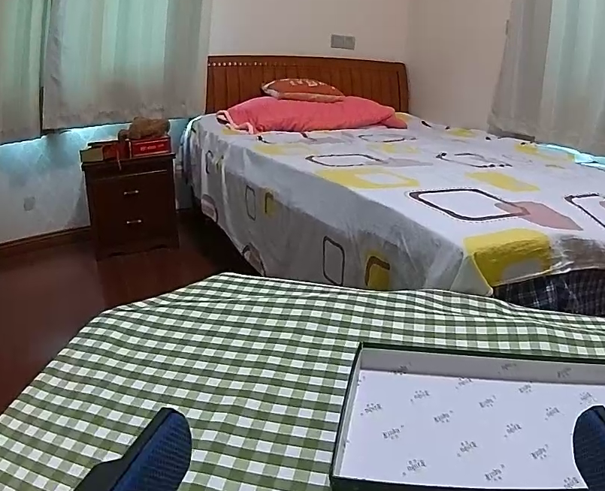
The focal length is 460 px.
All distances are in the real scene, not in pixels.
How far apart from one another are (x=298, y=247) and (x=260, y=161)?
1.391 ft

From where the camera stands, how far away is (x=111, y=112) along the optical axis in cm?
225.6

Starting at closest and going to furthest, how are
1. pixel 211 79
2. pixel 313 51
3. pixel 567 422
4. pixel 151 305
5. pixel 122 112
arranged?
1. pixel 567 422
2. pixel 151 305
3. pixel 122 112
4. pixel 211 79
5. pixel 313 51

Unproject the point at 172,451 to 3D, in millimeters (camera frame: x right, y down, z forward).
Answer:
(-34, 50, 105)

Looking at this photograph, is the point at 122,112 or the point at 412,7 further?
the point at 412,7

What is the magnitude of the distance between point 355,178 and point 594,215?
652 mm

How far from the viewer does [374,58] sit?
9.684 ft

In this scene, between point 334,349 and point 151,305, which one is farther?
point 151,305

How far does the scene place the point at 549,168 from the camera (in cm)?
155.6

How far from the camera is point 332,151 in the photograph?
1643 millimetres

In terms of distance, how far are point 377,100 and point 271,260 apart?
191.0cm

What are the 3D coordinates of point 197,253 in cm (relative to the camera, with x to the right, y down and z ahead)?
(-51.9, 3.3, 224.3)

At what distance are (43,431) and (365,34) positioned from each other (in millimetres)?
3005

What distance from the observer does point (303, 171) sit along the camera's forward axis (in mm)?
1276

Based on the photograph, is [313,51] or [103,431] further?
[313,51]

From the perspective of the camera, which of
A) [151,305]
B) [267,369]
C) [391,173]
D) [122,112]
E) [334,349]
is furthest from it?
[122,112]

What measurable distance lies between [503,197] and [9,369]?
163.7 cm

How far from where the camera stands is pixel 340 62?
281.5 centimetres

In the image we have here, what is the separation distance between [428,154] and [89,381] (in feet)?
4.70

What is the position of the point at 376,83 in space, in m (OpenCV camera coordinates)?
(0.461, -1.090, 2.949)

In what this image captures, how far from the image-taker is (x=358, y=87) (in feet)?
9.54

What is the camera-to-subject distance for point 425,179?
1.19 m

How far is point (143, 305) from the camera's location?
69.6 cm
